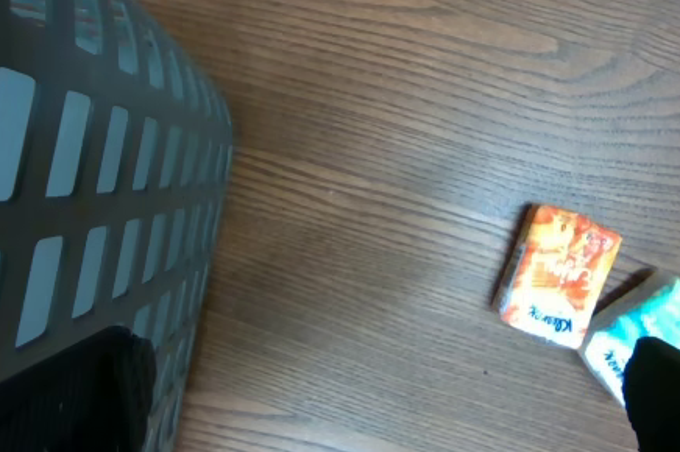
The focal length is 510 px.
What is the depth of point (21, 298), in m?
0.116
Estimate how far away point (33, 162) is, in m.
0.113
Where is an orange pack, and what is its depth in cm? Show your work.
Position in the image: (559, 273)
Edges: (531, 333), (578, 216)
Apparent size = √((578 - 531)² + (333 - 216)²) = 126 px
True size ≈ 7.6 cm
Depth = focal length × true size / apparent size = 510 × 7.6 / 126 = 30.8 cm
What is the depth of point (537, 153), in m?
0.331
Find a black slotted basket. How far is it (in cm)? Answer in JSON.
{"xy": [24, 164], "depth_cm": 11.0}
